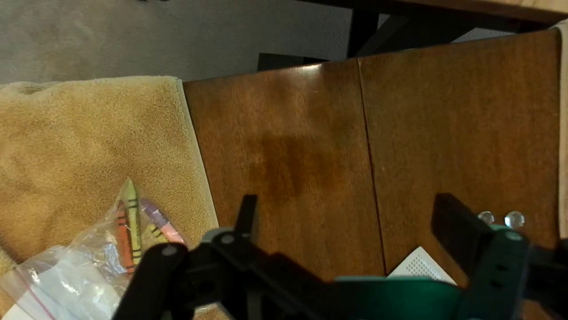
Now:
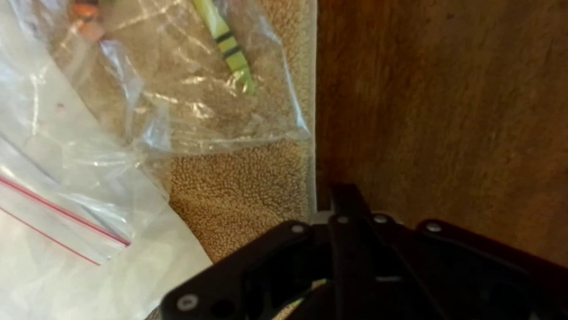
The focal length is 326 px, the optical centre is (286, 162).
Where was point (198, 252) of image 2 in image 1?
out of view
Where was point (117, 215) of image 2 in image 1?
out of view
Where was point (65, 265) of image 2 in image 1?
out of view
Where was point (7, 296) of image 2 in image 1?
out of view
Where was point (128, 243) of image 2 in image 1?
out of view
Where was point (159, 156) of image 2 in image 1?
out of view
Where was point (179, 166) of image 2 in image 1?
out of view
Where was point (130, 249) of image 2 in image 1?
out of view
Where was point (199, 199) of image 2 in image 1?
out of view
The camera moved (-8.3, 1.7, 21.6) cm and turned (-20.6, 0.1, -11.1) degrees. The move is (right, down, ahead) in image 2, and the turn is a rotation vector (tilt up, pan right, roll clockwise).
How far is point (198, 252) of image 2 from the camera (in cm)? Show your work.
Same point in image 1: out of view, so can't triangulate
Estimated depth ≈ 17.9 cm
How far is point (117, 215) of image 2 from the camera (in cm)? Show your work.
Same point in image 1: out of view, so can't triangulate
Estimated depth ≈ 15.7 cm
